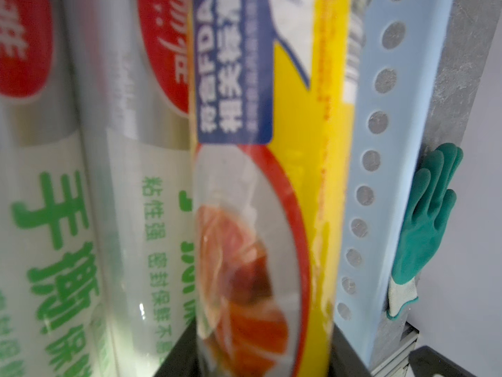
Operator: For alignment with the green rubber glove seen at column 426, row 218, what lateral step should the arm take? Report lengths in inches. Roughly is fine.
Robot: right: 8 in
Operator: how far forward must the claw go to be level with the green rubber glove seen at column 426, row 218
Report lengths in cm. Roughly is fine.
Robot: approximately 17 cm
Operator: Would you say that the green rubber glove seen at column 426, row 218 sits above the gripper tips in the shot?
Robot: yes
